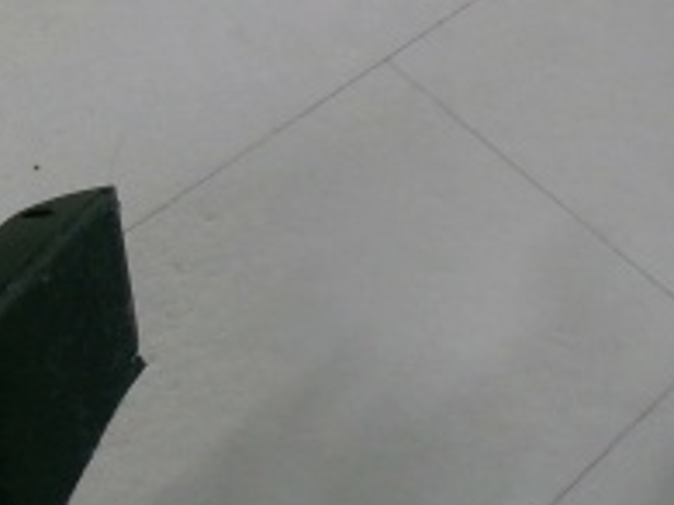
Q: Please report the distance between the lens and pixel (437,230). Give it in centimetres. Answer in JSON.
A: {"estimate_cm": 14.9}
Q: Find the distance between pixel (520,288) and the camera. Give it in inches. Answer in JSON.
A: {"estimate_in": 5.5}
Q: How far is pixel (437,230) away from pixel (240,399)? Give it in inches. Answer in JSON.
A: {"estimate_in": 2.0}
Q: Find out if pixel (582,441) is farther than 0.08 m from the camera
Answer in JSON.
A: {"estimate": true}
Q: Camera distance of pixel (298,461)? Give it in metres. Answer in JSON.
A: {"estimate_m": 0.126}
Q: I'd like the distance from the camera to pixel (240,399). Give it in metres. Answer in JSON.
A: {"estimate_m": 0.133}
